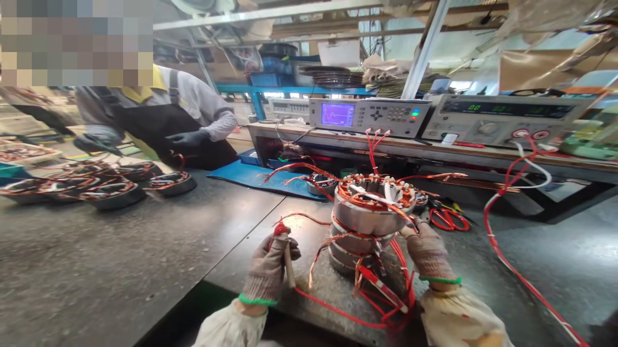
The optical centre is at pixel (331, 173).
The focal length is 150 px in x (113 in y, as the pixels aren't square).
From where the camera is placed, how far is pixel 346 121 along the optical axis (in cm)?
54.7

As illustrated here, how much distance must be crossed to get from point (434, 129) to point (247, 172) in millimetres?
810

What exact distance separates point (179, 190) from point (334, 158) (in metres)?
0.713

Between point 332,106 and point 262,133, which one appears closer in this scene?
point 332,106

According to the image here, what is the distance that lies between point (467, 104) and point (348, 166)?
0.549 metres

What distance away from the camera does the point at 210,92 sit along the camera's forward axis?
693mm

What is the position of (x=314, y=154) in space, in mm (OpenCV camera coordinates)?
(-98, -153, 897)

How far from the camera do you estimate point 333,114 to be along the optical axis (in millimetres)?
548

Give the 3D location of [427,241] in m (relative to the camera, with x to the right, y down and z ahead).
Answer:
(0.178, 0.164, 0.278)

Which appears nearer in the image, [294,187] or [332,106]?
[332,106]

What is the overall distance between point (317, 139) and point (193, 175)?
67.4 cm

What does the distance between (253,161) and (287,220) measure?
0.502m

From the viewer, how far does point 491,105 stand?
0.414 m

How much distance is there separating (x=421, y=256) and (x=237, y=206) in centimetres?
56.9

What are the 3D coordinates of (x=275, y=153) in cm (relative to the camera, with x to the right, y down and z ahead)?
(-28.1, -14.0, 76.4)

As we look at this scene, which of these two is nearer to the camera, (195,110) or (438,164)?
(438,164)

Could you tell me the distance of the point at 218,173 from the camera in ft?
2.460

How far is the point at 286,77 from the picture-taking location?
1373 mm

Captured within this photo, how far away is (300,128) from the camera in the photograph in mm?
618

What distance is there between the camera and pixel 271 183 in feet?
2.129

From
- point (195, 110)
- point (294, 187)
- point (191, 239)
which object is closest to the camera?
point (191, 239)

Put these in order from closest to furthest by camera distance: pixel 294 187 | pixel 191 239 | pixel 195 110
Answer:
1. pixel 191 239
2. pixel 294 187
3. pixel 195 110

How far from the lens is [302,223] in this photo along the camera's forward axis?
0.485m
